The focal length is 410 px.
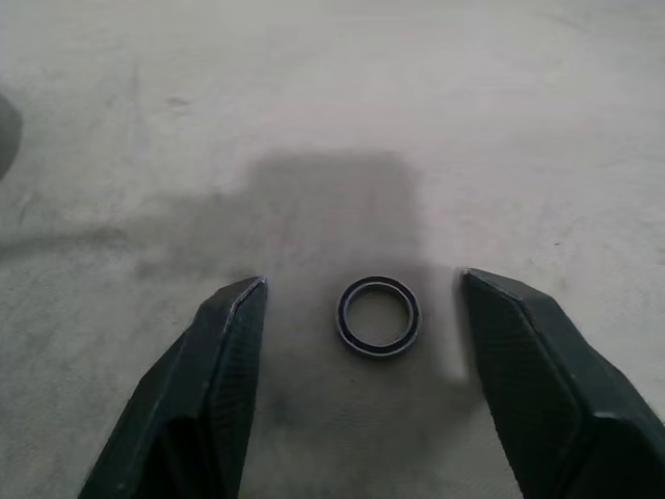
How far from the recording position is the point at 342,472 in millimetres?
83

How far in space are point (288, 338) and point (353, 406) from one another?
0.071 ft

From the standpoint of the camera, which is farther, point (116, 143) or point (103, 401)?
point (116, 143)

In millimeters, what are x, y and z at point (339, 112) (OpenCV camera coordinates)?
(4, -45, 135)

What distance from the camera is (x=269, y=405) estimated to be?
8.9 cm

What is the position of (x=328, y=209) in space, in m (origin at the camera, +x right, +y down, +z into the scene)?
(0.000, -0.012, 0.117)

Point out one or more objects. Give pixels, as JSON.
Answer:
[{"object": "small dark metal ring", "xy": [378, 314]}]

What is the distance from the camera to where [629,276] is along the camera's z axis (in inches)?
4.11

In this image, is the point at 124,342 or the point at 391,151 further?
the point at 391,151

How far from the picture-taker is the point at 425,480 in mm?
82

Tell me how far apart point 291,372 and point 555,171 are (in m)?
0.096

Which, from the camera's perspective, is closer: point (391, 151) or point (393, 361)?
point (393, 361)

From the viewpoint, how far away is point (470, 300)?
0.330ft

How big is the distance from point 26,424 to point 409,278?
0.092 metres

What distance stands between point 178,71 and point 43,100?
0.152 ft

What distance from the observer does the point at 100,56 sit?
0.150 m

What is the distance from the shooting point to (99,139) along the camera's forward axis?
0.130 meters

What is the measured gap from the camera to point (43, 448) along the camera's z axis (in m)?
0.084
